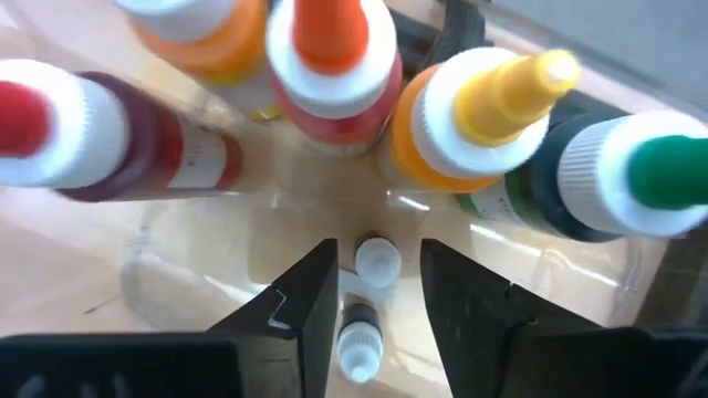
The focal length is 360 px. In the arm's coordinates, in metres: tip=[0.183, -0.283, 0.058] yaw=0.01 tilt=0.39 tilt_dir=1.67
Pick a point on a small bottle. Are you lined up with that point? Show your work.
Small bottle: pixel (468, 128)
Where the gripper would land: (382, 249)
Gap right in the image ≈ 0.014 m
Gap up in the image ≈ 0.031 m
Image right, in the arm's axes = (cos(yaw), sin(yaw)) = (cos(0.01), sin(0.01)) = (1.000, 0.010)
Image up, in the arm's axes = (-sin(yaw), cos(yaw)) = (-0.010, 1.000)
Move = gap right · image right + gap up · image up = 0.014 · (1.000, 0.010) + 0.031 · (-0.010, 1.000) = (0.014, 0.031) m
New position = tip + move = (0.183, -0.283) + (0.014, 0.031) = (0.197, -0.252) m
Length of the move = √(0.014² + 0.031²) = 0.034 m
Lined up (within 0.02 m)? 0.034 ≥ 0.02, so no
